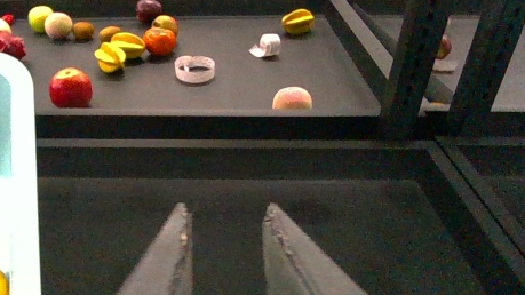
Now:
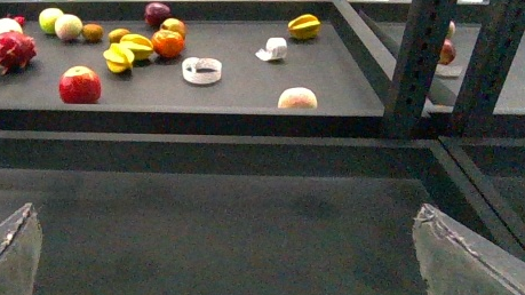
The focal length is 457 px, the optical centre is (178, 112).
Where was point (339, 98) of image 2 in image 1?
[334, 97]
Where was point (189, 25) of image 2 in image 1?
[181, 21]
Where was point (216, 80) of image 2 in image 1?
[210, 79]
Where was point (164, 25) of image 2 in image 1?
[155, 22]
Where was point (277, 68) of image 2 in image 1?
[271, 65]
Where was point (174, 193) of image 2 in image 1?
[168, 200]
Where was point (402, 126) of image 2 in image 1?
[398, 127]
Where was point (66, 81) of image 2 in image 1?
[57, 84]
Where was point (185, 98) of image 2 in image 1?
[179, 100]
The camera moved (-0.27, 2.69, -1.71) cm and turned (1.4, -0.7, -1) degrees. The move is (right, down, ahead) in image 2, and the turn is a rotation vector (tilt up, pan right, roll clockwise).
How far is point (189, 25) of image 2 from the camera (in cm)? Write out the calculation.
In image 1: (181, 21)
Lens distortion: small
With the camera's turn undone = (181, 21) rotated by (-1.4, 0.7, 1) degrees = (188, 33)
Parallax in y = 33 - 25 = 8 px, too small to triangulate
Estimated depth ~ 150.4 cm
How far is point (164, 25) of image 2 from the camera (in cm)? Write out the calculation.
In image 1: (155, 22)
Lens distortion: small
With the camera's turn undone = (155, 22) rotated by (-1.4, 0.7, 1) degrees = (162, 33)
Parallax in y = 33 - 25 = 8 px, too small to triangulate
Estimated depth ~ 136.6 cm
